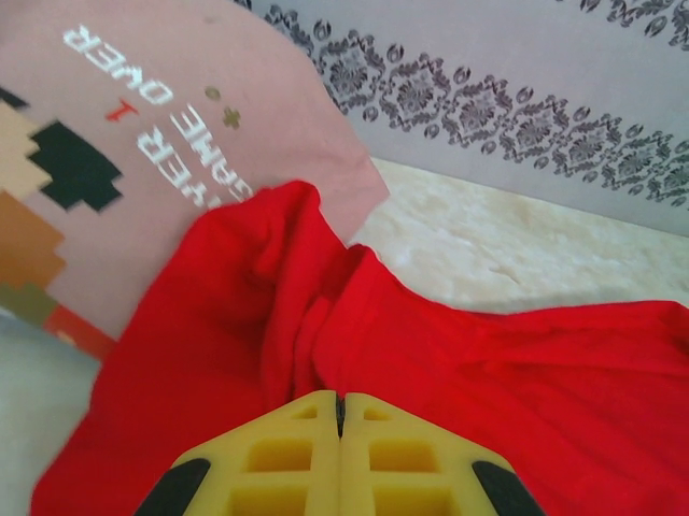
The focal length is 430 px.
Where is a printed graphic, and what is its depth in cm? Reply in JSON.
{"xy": [75, 172], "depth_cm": 16.4}
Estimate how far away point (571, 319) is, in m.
0.33
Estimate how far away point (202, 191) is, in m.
0.20
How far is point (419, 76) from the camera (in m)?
0.34
